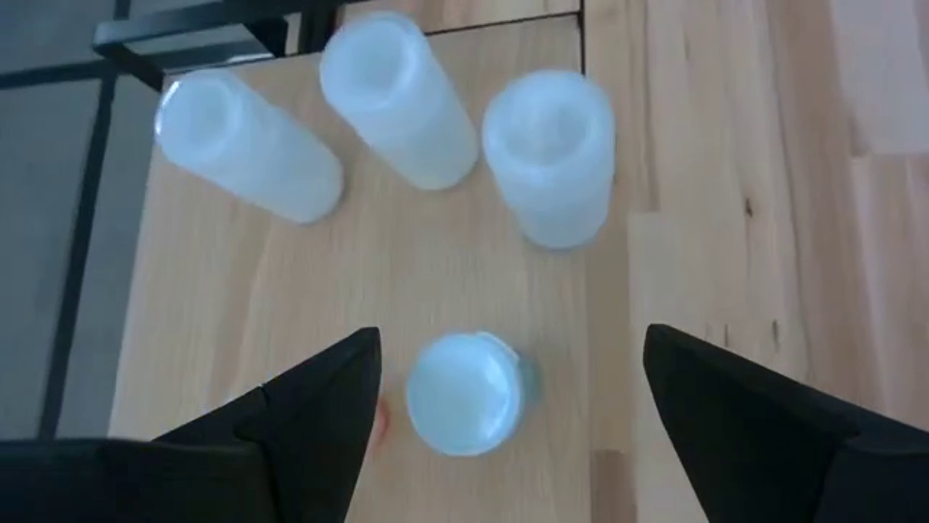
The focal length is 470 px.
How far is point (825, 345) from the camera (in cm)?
26.8
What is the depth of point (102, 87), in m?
1.59
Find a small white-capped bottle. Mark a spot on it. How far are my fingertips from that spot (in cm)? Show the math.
Where the fingertips would meet: pixel (512, 348), depth ≈ 11.0 cm
Small white-capped bottle: pixel (388, 89), depth ≈ 12.6 cm
Forward = object depth - fingertip depth = 12.6 - 11.0 = 1.6 cm
Right of the fingertips ≈ -3.2 cm
Down from the fingertips ≈ -6.7 cm
Total distance = sqrt(forward^2 + right^2 + down^2) = sqrt(1.6^2 + (-3.2)^2 + (-6.7)^2) = 7.6 cm
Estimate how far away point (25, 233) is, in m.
1.54
